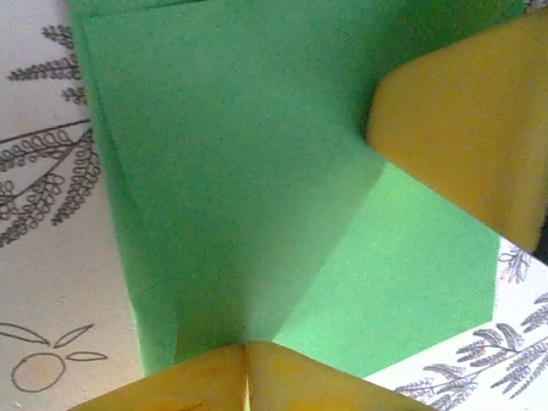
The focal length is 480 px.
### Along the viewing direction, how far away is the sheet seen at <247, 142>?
8.6cm

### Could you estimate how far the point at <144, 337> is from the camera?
8.9cm

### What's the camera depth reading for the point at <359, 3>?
8.8cm

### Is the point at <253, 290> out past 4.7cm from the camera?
yes

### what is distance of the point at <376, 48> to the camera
9.3cm

